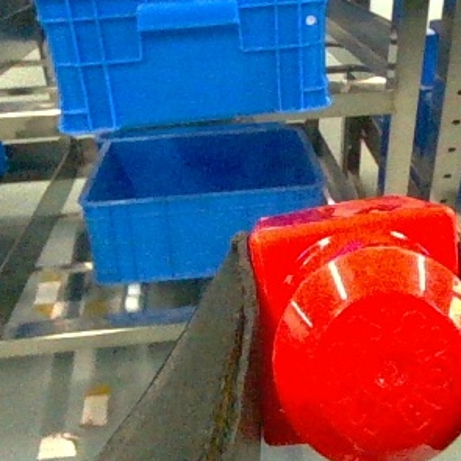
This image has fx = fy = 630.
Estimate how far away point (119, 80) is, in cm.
69.5
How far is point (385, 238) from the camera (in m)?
0.08
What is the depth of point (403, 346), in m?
0.07
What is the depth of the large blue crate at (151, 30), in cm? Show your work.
Actual span: about 30.0 cm
Endpoints: (49, 41), (324, 13)
Apparent span = sqrt((324 - 49)^2 + (41 - 13)^2) = 276 px
Distance from the camera = focal length * actual span / apparent span = 630 * 30.0 / 276 = 68.5 cm
